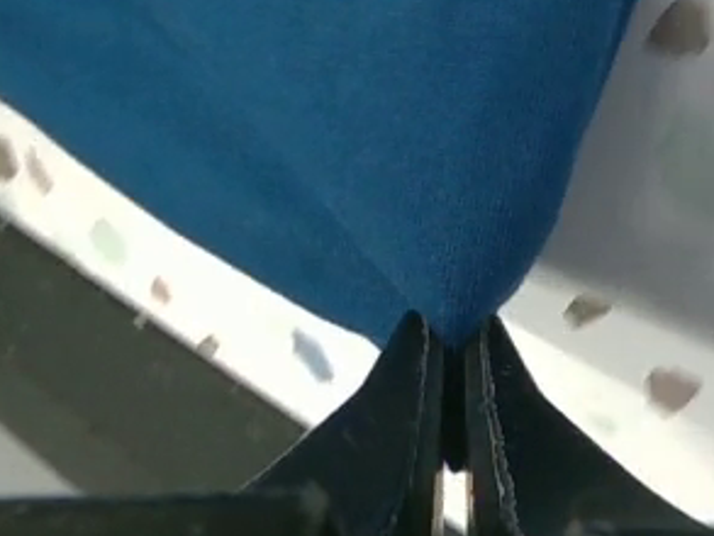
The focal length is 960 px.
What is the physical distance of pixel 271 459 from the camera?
27.0 cm

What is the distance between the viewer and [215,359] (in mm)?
270

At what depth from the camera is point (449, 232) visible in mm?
142

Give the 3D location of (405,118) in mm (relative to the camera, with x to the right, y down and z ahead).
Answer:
(8, -24, 155)

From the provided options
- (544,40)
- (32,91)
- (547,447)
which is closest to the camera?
(547,447)

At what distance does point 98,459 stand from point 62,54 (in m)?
0.162

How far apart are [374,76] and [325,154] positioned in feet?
0.064

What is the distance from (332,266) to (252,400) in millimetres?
89

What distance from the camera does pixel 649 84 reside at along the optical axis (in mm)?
141

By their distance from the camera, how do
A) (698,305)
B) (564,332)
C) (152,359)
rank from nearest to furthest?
(698,305) < (564,332) < (152,359)

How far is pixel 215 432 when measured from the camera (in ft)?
0.932

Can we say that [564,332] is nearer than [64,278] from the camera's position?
Yes

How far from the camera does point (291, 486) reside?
8.1 cm

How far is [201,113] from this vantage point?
0.672 ft

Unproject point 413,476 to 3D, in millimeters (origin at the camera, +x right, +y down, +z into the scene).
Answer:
(5, 18, 83)

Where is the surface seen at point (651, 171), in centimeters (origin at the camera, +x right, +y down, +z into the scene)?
(4.7, -1.5, 14.8)

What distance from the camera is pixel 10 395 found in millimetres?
373

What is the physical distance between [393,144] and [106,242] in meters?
0.147

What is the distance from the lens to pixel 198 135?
0.208 meters

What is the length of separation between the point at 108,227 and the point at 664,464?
0.168 metres

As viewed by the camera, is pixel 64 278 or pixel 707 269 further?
pixel 64 278

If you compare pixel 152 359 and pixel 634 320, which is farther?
pixel 152 359

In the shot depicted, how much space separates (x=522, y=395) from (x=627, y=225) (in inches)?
2.52
